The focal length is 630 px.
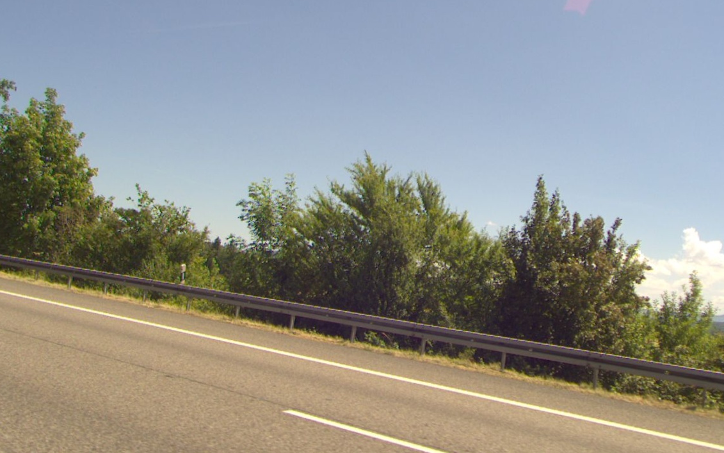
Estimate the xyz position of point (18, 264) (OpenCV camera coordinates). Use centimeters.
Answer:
(-1235, 137, 2359)

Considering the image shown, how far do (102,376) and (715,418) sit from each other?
9.75 m

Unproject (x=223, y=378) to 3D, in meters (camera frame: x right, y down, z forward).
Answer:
(-1.87, 1.98, 8.55)

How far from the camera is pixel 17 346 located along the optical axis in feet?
30.0

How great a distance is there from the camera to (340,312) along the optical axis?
61.6 ft

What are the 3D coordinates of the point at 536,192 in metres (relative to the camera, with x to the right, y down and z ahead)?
(4.62, -0.85, 16.59)

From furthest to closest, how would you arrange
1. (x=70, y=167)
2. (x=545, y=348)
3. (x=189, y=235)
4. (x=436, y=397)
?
(x=70, y=167) > (x=189, y=235) > (x=545, y=348) > (x=436, y=397)

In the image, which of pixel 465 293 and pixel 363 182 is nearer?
pixel 465 293

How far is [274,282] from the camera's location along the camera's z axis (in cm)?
1980

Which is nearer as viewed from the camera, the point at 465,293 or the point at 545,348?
the point at 545,348

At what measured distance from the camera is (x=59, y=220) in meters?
29.5

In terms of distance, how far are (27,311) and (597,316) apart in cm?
1290

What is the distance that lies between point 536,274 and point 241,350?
7647mm

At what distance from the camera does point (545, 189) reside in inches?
643

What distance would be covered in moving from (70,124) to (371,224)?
62.3ft

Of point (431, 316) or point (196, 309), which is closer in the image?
point (431, 316)

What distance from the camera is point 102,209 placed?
28.0 metres

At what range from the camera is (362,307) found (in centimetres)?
1822

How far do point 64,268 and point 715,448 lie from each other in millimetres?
25499

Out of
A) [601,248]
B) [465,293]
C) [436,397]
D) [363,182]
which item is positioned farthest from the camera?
[363,182]

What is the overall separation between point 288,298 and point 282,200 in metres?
3.32

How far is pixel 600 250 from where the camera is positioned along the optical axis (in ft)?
49.8

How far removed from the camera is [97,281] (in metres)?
21.0
